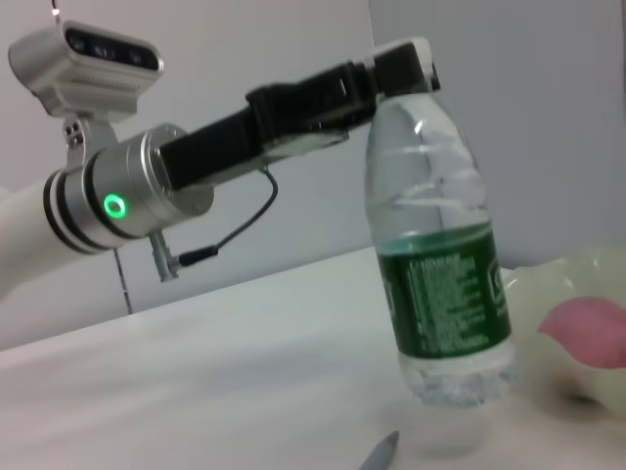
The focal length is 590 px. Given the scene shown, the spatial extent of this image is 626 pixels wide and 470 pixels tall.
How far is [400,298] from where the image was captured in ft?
1.00

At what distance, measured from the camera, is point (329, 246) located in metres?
0.85

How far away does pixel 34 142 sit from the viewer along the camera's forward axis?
2.182ft

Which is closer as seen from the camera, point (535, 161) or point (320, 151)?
point (535, 161)

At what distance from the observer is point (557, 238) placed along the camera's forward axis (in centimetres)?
61.4

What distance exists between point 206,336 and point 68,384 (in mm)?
133

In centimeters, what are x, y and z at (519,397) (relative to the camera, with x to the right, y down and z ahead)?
(13.3, 10.7, 39.7)

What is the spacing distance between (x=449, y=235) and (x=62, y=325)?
0.57 metres

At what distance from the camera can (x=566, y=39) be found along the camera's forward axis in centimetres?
54.2

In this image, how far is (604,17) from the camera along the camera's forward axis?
1.648 feet

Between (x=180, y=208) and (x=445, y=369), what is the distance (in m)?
0.17

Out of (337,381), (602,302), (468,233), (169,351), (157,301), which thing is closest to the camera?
(468,233)

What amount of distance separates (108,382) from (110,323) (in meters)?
0.19

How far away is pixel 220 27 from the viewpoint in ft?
2.40

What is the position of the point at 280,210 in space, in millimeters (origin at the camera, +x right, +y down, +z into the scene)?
(-54, -36, 805)

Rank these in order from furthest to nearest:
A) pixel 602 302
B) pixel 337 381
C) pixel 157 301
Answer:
pixel 157 301 > pixel 337 381 > pixel 602 302

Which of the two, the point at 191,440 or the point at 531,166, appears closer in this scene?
the point at 191,440

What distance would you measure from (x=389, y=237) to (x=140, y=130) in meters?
0.50

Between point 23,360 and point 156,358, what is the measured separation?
16.1 cm

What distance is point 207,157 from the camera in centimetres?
31.4

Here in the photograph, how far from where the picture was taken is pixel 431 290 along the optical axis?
0.964 feet

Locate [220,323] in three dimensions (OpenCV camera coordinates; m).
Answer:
(-0.107, 0.094, 0.640)

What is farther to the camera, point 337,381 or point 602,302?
point 337,381
